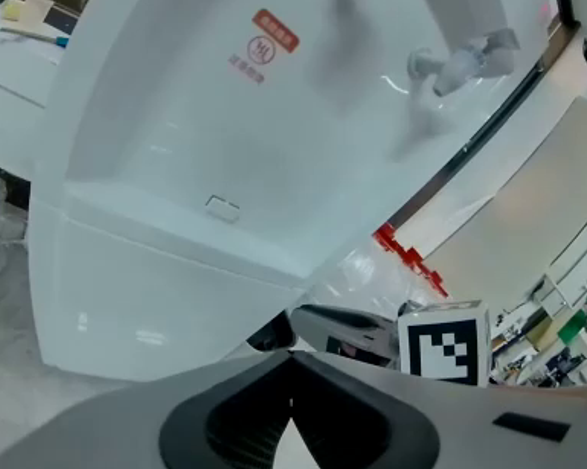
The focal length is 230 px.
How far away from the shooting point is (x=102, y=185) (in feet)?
0.453

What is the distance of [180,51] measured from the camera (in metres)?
0.111

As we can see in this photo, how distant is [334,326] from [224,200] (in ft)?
0.532

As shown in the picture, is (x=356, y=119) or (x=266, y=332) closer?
(x=356, y=119)

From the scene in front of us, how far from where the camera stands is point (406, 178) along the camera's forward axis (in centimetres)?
21.7

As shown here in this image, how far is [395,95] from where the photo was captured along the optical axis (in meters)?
0.174

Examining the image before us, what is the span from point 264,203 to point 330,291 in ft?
1.360

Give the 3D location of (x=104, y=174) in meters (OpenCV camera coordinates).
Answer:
(-0.139, -0.045, 0.137)

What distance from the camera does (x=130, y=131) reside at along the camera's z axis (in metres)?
0.132

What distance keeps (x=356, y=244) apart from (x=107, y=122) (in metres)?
0.249

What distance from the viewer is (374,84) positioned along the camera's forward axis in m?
0.164

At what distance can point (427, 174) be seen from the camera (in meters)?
0.215

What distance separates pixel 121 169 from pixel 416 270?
0.859 metres

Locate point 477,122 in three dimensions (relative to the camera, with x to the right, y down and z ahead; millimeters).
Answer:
(187, -114, 185)

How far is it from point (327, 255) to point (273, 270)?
65 mm

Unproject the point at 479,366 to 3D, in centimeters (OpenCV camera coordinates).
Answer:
(13.6, 9.5, 12.7)

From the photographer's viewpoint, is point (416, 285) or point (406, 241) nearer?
point (416, 285)

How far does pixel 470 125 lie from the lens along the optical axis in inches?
7.36

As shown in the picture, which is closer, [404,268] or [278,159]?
[278,159]

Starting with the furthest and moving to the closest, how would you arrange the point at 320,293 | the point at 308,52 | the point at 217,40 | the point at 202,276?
the point at 320,293 → the point at 202,276 → the point at 308,52 → the point at 217,40

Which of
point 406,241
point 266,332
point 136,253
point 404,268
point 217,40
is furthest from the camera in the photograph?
point 406,241

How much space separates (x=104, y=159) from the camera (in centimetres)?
13.0

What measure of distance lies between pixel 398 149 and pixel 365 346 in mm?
192
